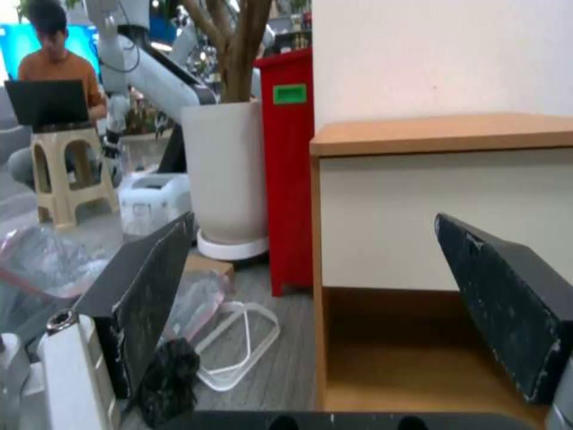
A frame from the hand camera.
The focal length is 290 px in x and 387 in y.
is the spot at pixel (241, 17) more distant from the lens than the table at (441, 134)
A: Yes B: No
Answer: A
Estimate, in the real 3D scene, the distance from the table at (441, 134) to the spot at pixel (244, 200).
A: 0.760m B: 0.301m C: 1.207m D: 0.478m
Answer: A
Which is farther away in this picture, the spot at pixel (283, 80) or the spot at pixel (506, 204)?
A: the spot at pixel (506, 204) B: the spot at pixel (283, 80)
Answer: B
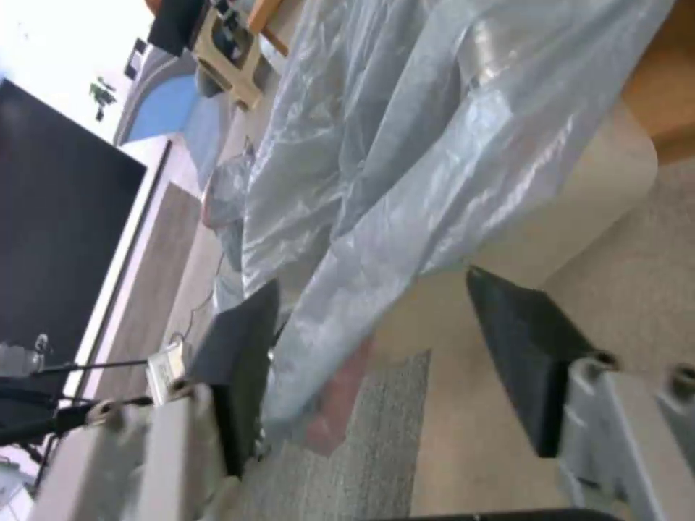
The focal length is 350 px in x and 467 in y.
Estimate, in the real 3D scene, the distance from the spot at pixel (254, 480) to the spot at pixel (635, 91).
A: 1.491m B: 0.937m
Answer: B
Which is farther away in this picture, the spot at pixel (254, 480) or the spot at pixel (501, 399)?
A: the spot at pixel (501, 399) B: the spot at pixel (254, 480)
Answer: B
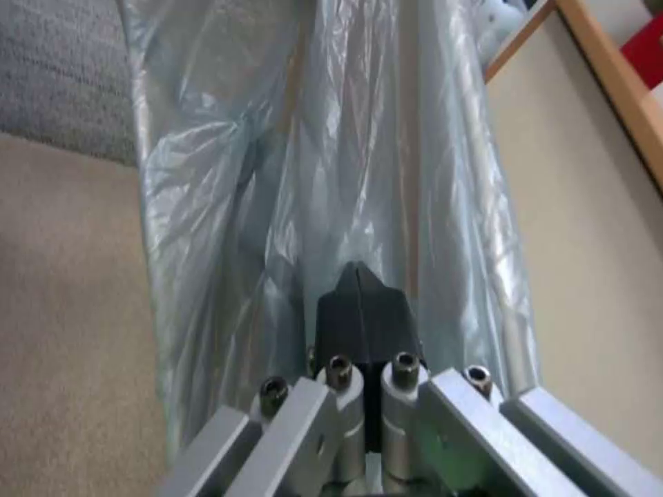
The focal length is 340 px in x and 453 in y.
Estimate, in the real 3D scene, the distance from the spot at pixel (645, 233) to the spot at pixel (634, 410).
A: 0.229m B: 0.484m C: 1.025m D: 0.108m
Answer: D
Which is farther away in this picture, the spot at pixel (634, 410) or the spot at pixel (545, 354)?
A: the spot at pixel (545, 354) B: the spot at pixel (634, 410)
Answer: A
